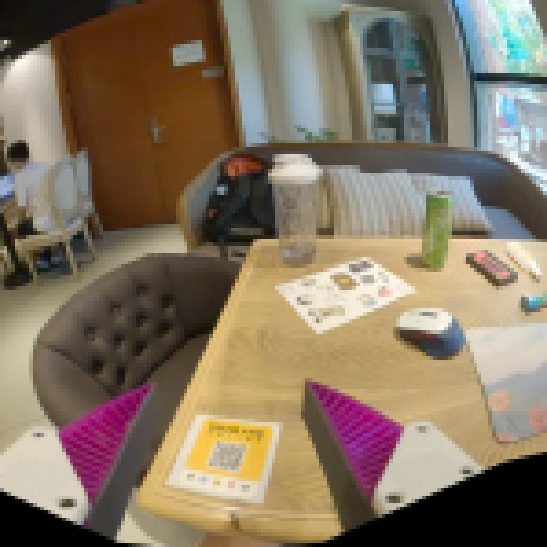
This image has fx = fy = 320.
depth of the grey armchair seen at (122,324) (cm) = 73.3
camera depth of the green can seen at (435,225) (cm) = 56.5
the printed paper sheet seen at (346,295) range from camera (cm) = 55.5
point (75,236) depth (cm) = 268.8
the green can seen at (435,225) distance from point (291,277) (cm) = 30.5
